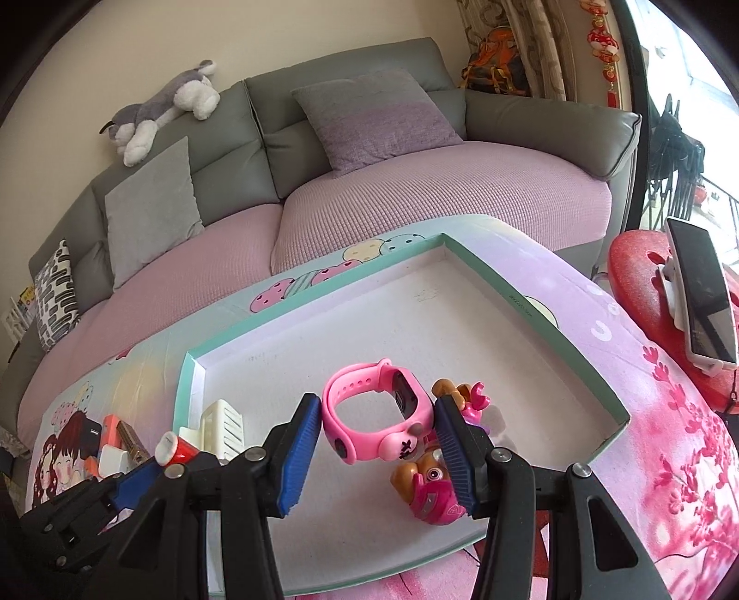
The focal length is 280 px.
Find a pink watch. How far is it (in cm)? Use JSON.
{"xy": [393, 442], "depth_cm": 9.9}
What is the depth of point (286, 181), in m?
0.80
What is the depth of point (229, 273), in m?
0.45
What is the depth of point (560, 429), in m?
0.14
